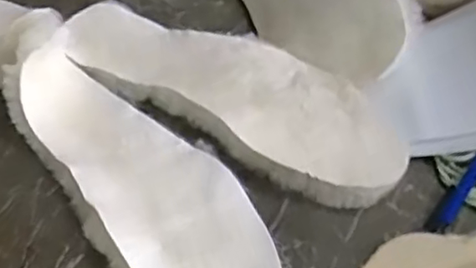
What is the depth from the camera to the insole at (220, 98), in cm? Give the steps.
Opposite edges: (75, 14), (400, 179)
Real size across the line of sight: about 26.2 cm
Apparent size = sqrt((400 - 75)^2 + (179 - 14)^2) = 364 px
Focal length: about 610 px
Distance from the camera = focal length * real size / apparent size = 610 * 26.2 / 364 = 43.9 cm
